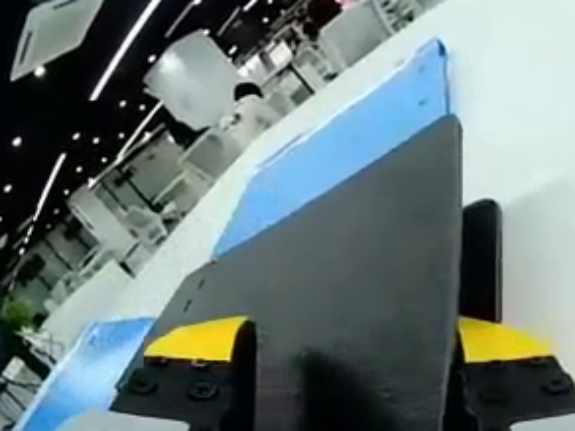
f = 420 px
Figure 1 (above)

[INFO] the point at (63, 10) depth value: 2.86 m.
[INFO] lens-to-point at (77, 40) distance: 3.50 m.
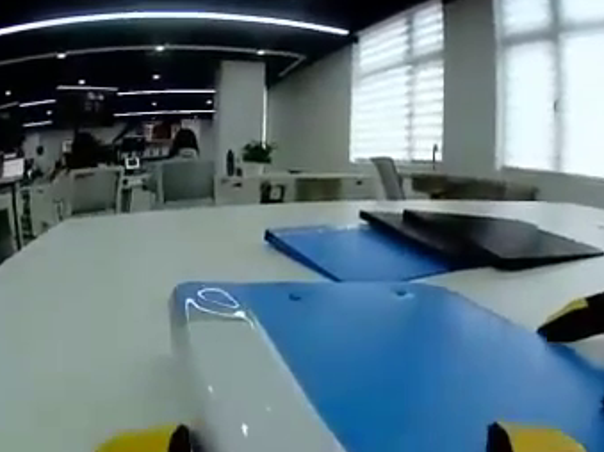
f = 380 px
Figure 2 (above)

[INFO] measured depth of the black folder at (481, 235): 0.52 m.
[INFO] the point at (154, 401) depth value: 0.18 m.
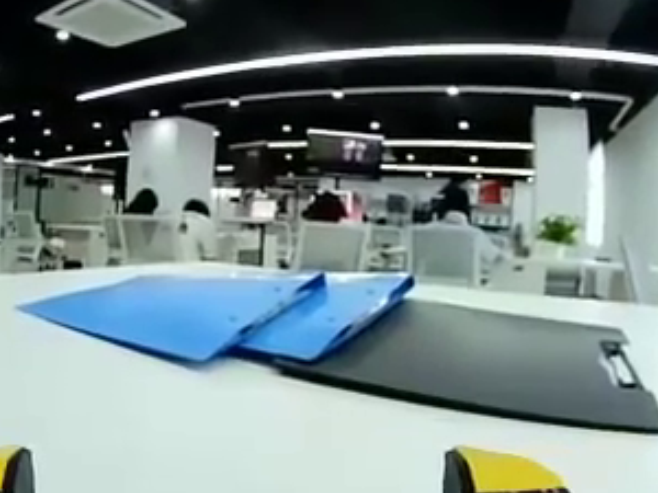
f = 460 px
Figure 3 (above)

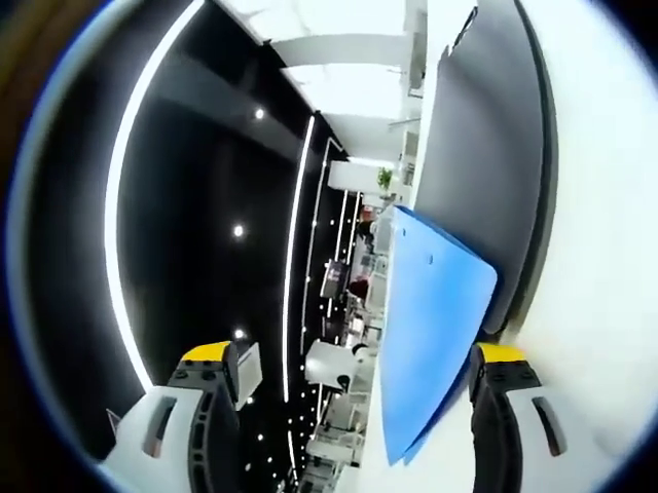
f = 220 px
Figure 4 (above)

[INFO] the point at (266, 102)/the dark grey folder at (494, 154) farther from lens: The point at (266, 102).
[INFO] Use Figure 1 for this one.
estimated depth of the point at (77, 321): 2.00 m.
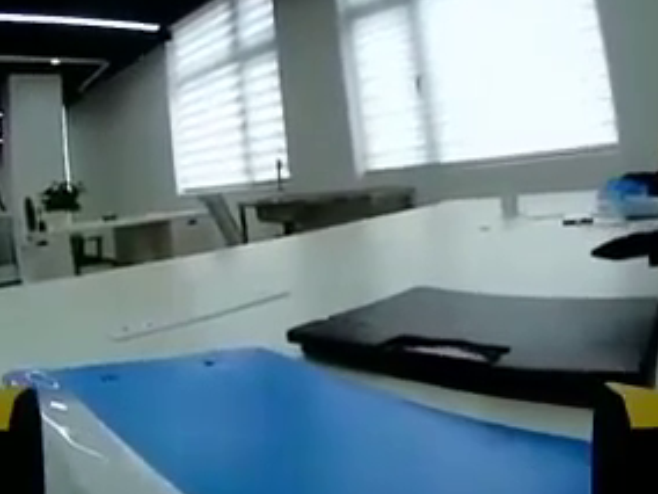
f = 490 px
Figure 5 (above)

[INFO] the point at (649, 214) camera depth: 1.03 m.
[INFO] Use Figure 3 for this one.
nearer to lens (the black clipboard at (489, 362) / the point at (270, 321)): The black clipboard at (489, 362).
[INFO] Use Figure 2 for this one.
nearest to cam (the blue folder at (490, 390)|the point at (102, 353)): The blue folder at (490, 390).
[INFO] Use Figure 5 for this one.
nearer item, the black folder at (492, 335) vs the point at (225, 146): The black folder at (492, 335).
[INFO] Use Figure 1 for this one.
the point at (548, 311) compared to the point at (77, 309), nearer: The point at (548, 311).
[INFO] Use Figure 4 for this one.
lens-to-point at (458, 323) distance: 0.12 m.
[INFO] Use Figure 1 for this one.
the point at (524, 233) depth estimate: 0.15 m.
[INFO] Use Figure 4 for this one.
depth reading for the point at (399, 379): 0.24 m.
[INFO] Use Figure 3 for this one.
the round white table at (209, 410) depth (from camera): 0.29 m.
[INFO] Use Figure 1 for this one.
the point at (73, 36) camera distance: 3.38 m.
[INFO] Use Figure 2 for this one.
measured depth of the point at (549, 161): 2.30 m.
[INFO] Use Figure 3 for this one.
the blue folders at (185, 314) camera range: 0.46 m.
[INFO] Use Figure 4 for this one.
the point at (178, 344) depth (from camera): 1.78 m.
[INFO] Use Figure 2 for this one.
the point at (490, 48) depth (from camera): 2.65 m.
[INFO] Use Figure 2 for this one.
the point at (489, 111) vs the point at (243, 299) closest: The point at (243, 299).
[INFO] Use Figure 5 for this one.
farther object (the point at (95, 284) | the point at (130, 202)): The point at (130, 202).
